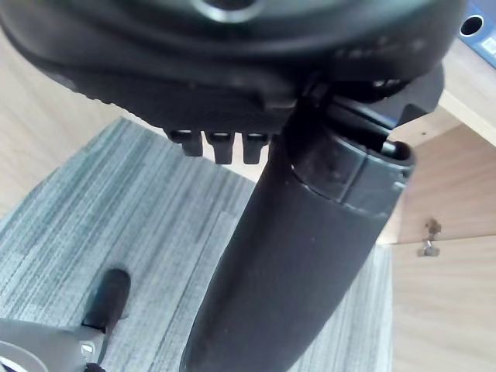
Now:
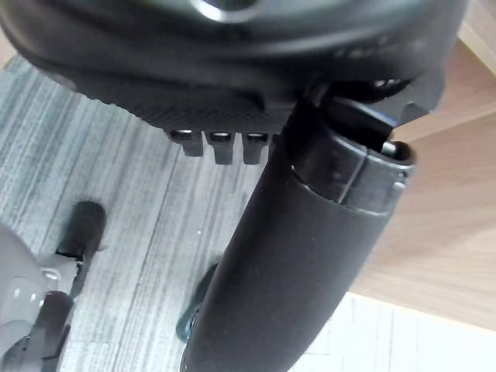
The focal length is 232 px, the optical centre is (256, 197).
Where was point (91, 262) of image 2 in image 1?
[112, 334]
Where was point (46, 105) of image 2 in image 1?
[107, 180]
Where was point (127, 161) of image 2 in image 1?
[166, 233]
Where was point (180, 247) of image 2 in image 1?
hidden
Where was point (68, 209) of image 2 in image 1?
[105, 277]
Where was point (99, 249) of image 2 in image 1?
[121, 319]
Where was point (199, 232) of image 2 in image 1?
hidden
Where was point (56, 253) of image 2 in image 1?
[82, 324]
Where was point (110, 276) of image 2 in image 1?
[128, 351]
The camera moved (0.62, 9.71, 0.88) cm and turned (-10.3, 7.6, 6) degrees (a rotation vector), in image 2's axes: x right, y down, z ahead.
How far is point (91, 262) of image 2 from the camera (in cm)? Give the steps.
Same point in image 1: (112, 334)
Lens distortion: small
Corrected for the turn = (112, 334) rotated by (10.3, -7.6, -6) degrees = (95, 307)
Shift in y = 307 − 262 = 45 px
Pixels from centre = 307 − 197 = 110 px
Depth = (focal length × move down − pixels from centre × move ahead) / shift = (232 × 9.71 − 110 × 0.88) / 45 = (2252.72 − 96.8) / 45 = 2155.92 / 45 = 47.9 cm
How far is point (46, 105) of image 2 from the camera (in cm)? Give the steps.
Same point in image 1: (107, 180)
Lens distortion: small
Corrected for the turn = (107, 180) rotated by (10.3, -7.6, -6) degrees = (51, 153)
Shift in y = 153 − 105 = 48 px
Pixels from centre = 153 − 197 = -44 px
Depth = (focal length × move down − pixels from centre × move ahead) / shift = (232 × 9.71 − (-44) × 0.88) / 48 = (2252.72 − (-38.72)) / 48 = 2291.44 / 48 = 47.7 cm
